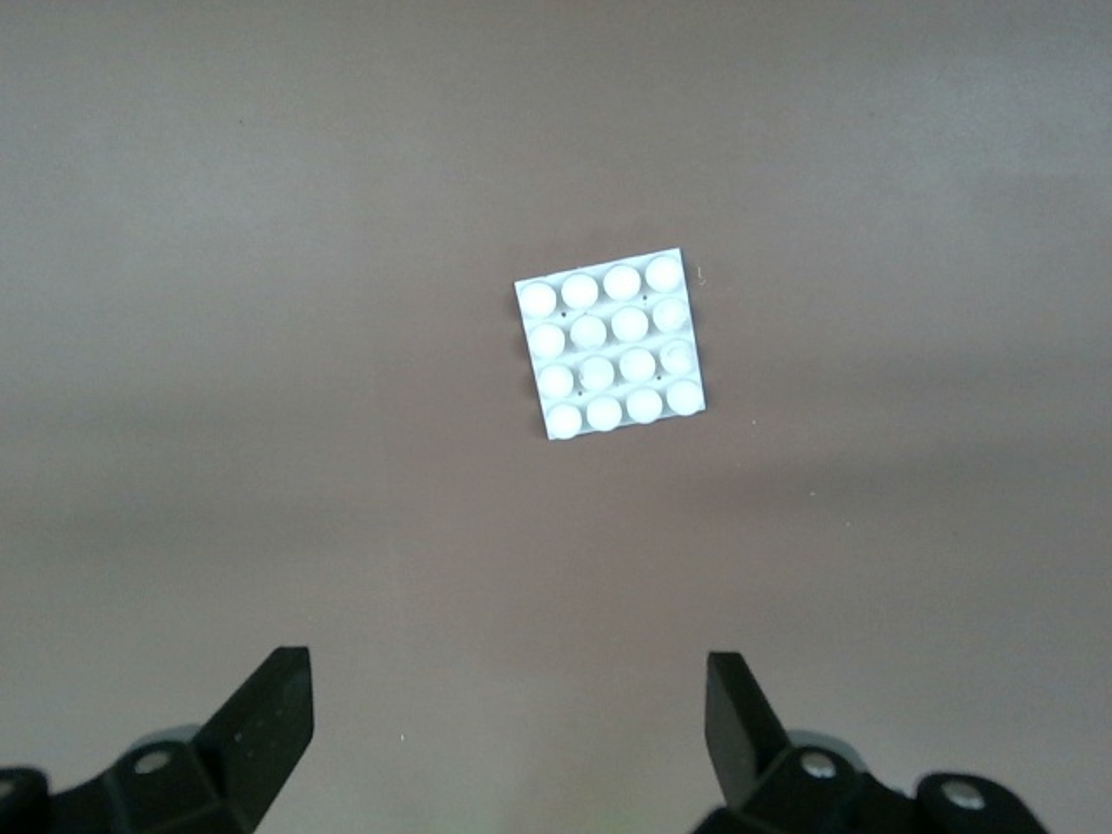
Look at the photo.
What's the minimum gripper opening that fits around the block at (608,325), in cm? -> ~13 cm.
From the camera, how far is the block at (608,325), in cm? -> ~52 cm.
